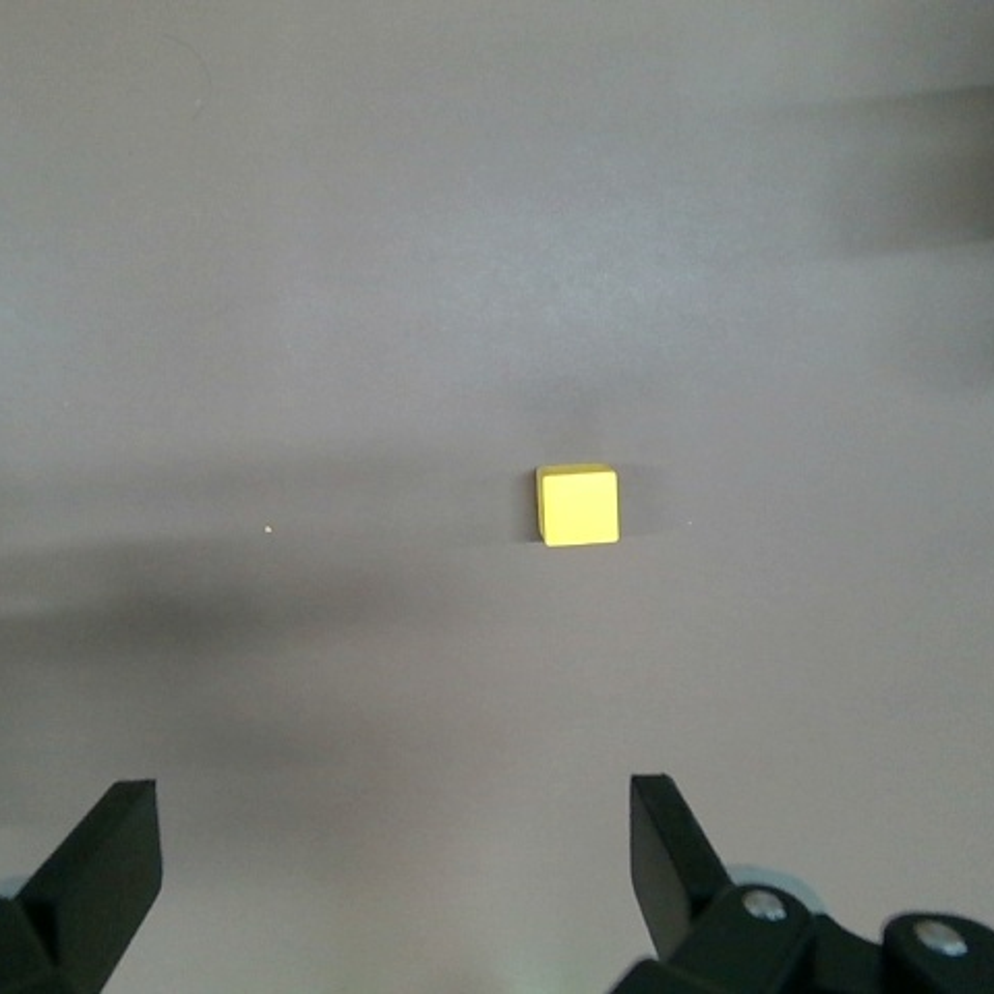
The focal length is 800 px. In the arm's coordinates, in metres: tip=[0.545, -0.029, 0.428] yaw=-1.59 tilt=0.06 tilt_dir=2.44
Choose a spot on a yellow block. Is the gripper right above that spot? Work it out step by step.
Yellow block: at (574, 495)
Where the gripper would land: (450, 485)
Error right in the image ≈ 0.085 m
Error up in the image ≈ -0.001 m
Image right, in the arm's axes = (cos(yaw), sin(yaw)) = (cos(-1.59), sin(-1.59)) = (-0.019, -1.000)
Image up, in the arm's axes = (-sin(yaw), cos(yaw)) = (1.000, -0.019)
Move = error right · image right + error up · image up = 0.085 · (-0.019, -1.000) + (-0.001) · (1.000, -0.019) = (-0.003, -0.085) m
New position = tip + move = (0.545, -0.029) + (-0.003, -0.085) = (0.542, -0.114) m
Distance to move = √((-0.003)² + (-0.085)²) = 0.085 m
Lined up (within 0.02 m)? 0.085 ≥ 0.02, so no
